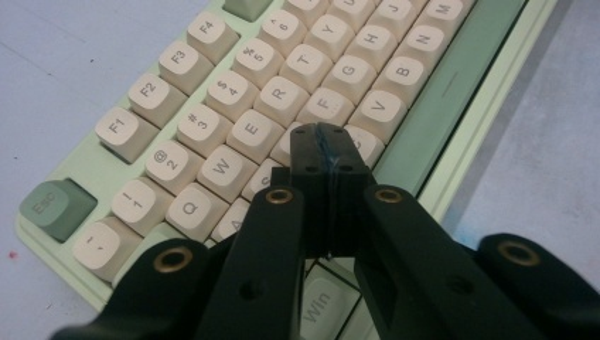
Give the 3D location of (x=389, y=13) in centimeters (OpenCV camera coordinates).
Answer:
(3.9, -6.9, 13.3)

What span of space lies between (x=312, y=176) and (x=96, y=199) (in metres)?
0.093

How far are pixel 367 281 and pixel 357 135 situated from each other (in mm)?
55

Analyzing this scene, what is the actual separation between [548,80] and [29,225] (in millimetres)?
233

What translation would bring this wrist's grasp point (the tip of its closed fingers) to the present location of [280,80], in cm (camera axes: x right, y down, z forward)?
(-1.3, -3.2, 1.8)

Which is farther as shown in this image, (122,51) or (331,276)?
(122,51)

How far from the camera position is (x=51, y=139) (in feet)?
0.570

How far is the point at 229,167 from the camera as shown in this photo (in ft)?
0.378

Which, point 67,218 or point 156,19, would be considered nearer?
point 67,218

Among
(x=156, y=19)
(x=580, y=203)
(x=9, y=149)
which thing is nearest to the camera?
(x=580, y=203)

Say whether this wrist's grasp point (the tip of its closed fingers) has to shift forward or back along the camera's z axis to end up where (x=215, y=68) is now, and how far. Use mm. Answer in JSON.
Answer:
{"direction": "forward", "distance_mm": 29}

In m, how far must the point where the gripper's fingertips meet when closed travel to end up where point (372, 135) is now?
0.024

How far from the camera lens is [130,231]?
0.112m

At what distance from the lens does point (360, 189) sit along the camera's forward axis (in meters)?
0.083

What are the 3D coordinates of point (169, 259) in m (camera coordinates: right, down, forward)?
(-0.027, 0.019, 0.064)

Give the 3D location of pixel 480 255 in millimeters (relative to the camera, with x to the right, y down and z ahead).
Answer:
(38, 18, 64)

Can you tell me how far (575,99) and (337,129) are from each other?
0.387ft

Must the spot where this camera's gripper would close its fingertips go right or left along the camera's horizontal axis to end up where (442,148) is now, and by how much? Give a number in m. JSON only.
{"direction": "right", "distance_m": 0.049}

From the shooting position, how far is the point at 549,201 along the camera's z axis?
0.124 meters

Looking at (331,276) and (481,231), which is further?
(481,231)

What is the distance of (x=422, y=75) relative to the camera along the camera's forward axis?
12.1 cm

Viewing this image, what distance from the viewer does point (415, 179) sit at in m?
0.107

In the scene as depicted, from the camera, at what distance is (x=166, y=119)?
0.128 m

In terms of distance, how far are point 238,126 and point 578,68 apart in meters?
0.160

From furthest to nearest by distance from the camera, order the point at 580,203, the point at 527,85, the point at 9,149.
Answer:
the point at 9,149, the point at 527,85, the point at 580,203

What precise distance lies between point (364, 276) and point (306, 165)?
3.4cm

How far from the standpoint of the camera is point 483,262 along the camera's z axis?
0.207 feet
